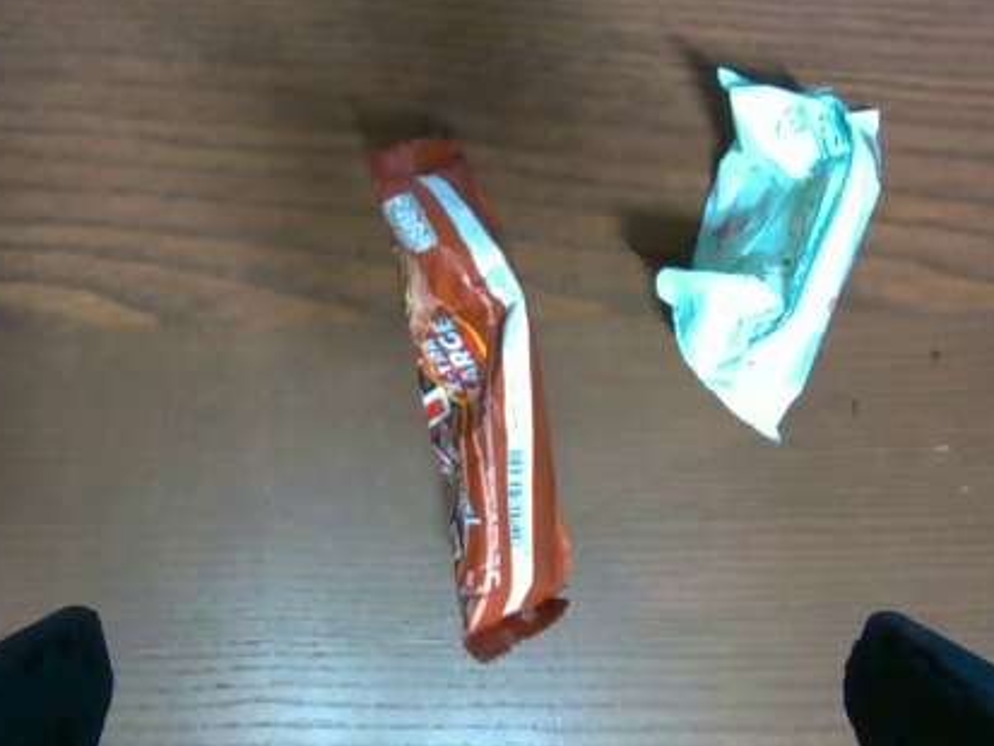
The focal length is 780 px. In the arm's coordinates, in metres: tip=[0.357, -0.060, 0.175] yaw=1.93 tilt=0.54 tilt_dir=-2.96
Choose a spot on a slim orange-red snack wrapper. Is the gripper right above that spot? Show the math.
Slim orange-red snack wrapper: at (470, 323)
Where the gripper would land: (417, 513)
Offset right in the picture ≈ 0.016 m
Offset up in the picture ≈ 0.065 m
Picture right, in the arm's axes = (cos(yaw), sin(yaw)) = (cos(1.93), sin(1.93)) = (-0.352, 0.936)
Picture up, in the arm's axes = (-sin(yaw), cos(yaw)) = (-0.936, -0.352)
Move = offset right × picture right + offset up × picture up = 0.016 × (-0.352, 0.936) + 0.065 × (-0.936, -0.352) = (-0.066, -0.008) m
New position = tip + move = (0.357, -0.060) + (-0.066, -0.008) = (0.291, -0.068) m
Length of the move = √((-0.066)² + (-0.008)²) = 0.066 m
Lined up (within 0.02 m)? 0.066 ≥ 0.02, so no
